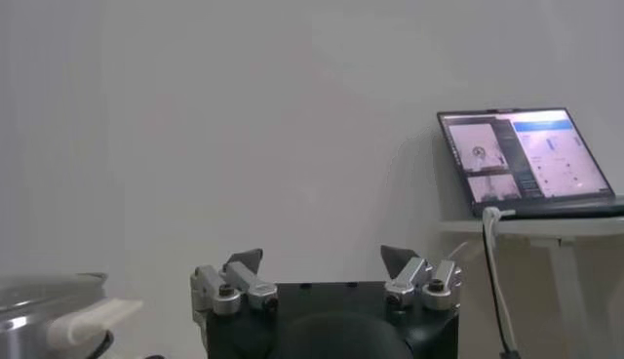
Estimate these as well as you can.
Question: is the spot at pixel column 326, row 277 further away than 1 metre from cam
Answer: no

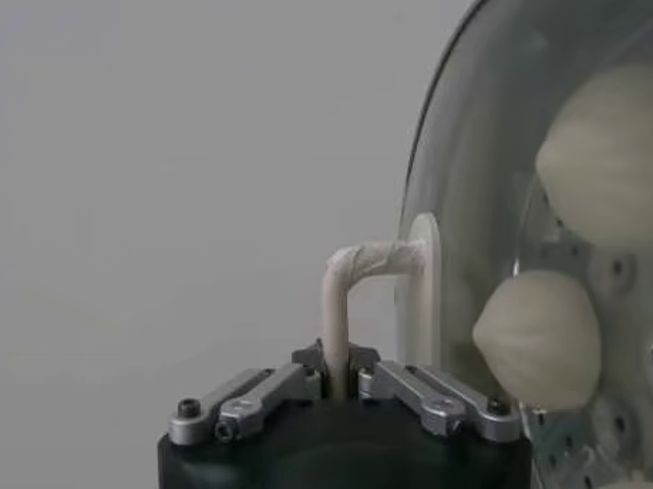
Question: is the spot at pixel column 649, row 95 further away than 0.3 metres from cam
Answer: no

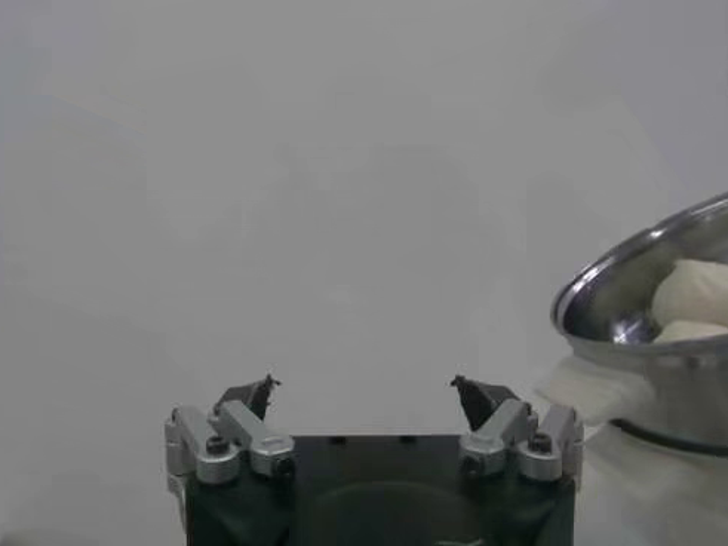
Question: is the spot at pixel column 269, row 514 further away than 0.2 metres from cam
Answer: no

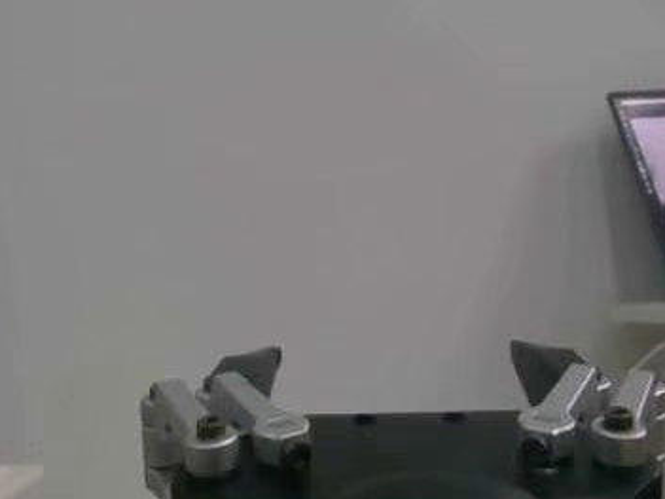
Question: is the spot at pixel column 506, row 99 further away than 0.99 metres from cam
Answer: no

